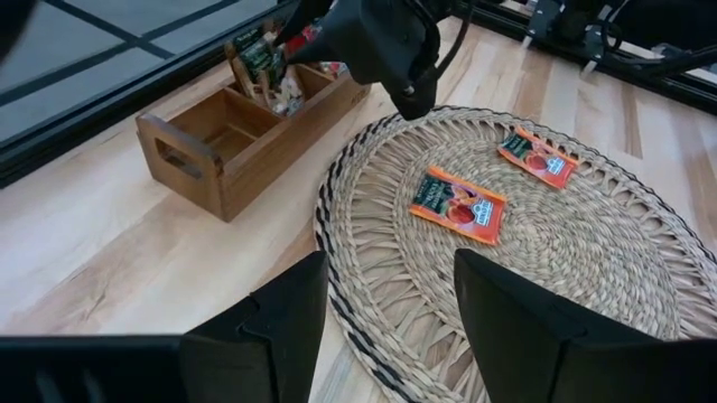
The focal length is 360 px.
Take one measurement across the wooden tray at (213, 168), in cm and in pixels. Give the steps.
True size ≈ 20.5 cm
Opposite edges: (155, 179), (357, 104)
Size in pixels = sqrt((357 - 155)^2 + (179 - 104)^2) = 215 px
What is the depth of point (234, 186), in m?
0.251
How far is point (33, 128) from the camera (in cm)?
28.4
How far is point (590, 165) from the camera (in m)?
0.397
